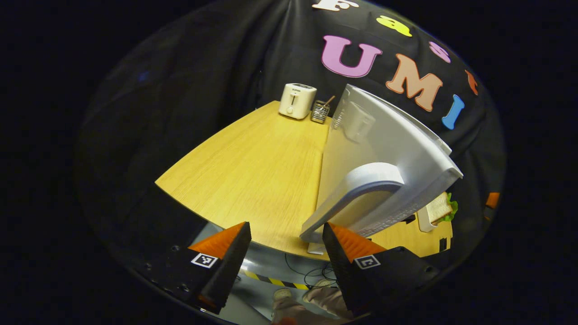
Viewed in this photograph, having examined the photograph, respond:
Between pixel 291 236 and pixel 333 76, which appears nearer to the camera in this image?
pixel 291 236

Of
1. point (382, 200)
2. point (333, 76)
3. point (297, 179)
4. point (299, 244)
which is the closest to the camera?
point (382, 200)

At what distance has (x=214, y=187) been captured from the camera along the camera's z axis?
9.81 inches

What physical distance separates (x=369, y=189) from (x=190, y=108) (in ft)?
1.914

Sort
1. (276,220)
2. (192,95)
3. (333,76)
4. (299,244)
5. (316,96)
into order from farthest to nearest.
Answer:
(316,96) > (333,76) > (192,95) > (276,220) > (299,244)

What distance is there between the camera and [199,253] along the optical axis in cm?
6.5

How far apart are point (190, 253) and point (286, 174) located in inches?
10.81

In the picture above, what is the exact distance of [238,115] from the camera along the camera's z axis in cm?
73.5

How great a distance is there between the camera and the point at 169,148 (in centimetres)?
38.8

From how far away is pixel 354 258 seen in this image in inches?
2.87

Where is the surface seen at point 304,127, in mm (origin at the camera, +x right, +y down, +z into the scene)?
(60, -166, 542)

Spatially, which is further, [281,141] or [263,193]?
[281,141]

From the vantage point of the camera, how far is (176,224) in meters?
0.472

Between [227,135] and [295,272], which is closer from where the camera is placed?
[227,135]

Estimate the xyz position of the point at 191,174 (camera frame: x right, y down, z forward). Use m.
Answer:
(-0.205, 0.022, 0.253)

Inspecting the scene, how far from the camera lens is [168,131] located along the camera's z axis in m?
0.354

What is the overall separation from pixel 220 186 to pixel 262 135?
23.7cm

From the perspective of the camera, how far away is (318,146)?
1.499ft

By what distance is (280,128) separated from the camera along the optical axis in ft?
1.603

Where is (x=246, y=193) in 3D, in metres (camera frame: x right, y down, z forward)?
(-0.080, 0.061, 0.260)

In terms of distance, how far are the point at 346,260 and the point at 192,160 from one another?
34.9 centimetres

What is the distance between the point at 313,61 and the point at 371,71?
0.318 m

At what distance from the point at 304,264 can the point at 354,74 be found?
1.282m
